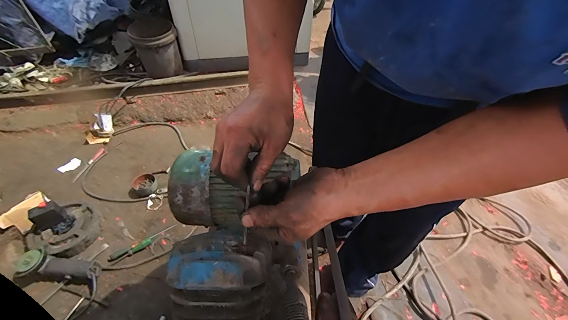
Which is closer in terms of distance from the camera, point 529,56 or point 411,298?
point 529,56

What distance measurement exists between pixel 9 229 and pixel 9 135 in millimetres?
841

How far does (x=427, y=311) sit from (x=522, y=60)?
976 mm

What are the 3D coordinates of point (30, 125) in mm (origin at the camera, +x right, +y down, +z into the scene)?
(-1679, -229, 1748)

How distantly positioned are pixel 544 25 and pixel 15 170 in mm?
2129

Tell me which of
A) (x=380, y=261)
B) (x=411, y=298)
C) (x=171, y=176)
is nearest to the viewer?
(x=171, y=176)

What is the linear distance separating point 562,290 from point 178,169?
1.389 meters

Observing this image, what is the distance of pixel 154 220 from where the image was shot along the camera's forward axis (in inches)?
48.51

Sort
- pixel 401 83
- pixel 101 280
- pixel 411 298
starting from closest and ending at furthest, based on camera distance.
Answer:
pixel 401 83, pixel 411 298, pixel 101 280

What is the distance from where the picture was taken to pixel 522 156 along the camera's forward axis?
0.246 meters

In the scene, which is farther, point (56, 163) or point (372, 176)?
point (56, 163)

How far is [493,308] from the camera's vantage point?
3.010 feet

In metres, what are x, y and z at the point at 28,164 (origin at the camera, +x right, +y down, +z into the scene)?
(-1.460, 0.025, 1.506)

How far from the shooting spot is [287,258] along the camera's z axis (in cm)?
32.3

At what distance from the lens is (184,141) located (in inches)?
63.78

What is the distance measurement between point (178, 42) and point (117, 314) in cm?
173.8

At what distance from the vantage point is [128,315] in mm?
955

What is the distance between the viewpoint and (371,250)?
0.808 m

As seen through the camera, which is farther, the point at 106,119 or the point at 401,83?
the point at 106,119

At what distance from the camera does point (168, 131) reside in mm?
1688

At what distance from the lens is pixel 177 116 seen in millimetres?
1736

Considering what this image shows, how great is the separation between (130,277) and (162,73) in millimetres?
1461

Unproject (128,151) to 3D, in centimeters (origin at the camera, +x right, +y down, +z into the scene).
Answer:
(-90.2, -5.0, 153.1)
